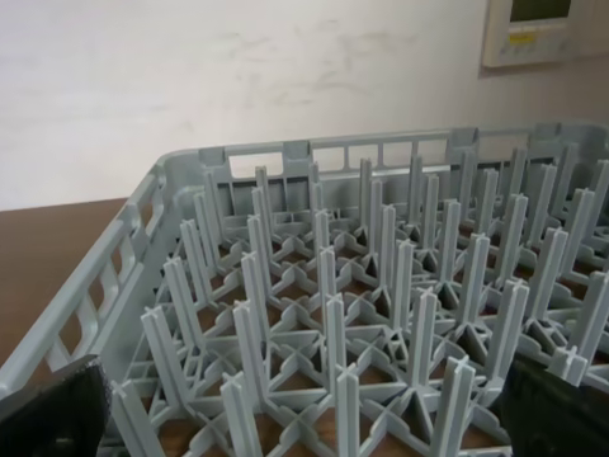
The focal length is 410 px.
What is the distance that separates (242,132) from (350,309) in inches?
14.12

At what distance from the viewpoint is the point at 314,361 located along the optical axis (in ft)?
1.00

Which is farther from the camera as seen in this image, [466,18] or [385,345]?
[466,18]

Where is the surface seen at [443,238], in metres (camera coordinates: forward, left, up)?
(0.363, -0.123, -0.008)

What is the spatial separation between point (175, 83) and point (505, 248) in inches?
17.94

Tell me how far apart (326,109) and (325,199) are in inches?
6.50

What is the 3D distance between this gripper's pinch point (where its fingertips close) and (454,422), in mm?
141

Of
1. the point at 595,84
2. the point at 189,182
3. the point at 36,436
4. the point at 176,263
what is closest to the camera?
the point at 36,436

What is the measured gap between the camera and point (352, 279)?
1.284ft

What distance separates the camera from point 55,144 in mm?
576

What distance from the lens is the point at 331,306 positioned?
223mm

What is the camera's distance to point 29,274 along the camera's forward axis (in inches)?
17.94

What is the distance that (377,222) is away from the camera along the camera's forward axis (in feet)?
1.34

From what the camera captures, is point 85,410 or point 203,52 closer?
point 85,410

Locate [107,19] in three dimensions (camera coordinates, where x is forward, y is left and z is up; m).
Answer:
(0.510, 0.247, 0.262)

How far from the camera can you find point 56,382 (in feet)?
0.25

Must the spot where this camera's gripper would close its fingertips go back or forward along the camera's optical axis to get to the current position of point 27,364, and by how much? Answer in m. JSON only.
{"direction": "forward", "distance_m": 0.102}

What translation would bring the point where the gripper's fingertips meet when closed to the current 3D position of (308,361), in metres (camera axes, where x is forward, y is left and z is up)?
(0.198, -0.004, -0.060)

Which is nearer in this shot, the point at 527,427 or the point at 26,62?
the point at 527,427

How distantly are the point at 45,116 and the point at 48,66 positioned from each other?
67 millimetres

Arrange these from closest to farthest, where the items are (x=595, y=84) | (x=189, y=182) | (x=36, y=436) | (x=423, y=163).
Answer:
(x=36, y=436) → (x=189, y=182) → (x=423, y=163) → (x=595, y=84)

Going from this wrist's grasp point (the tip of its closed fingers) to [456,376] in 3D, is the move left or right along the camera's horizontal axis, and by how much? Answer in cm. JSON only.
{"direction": "right", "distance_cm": 6.9}

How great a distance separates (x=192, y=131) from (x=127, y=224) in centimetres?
29.5

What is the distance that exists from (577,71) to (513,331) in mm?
542

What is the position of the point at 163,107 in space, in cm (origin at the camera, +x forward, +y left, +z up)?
(56.9, 19.6, 16.8)

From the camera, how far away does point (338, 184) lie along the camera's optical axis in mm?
505

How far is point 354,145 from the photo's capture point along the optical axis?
493 mm
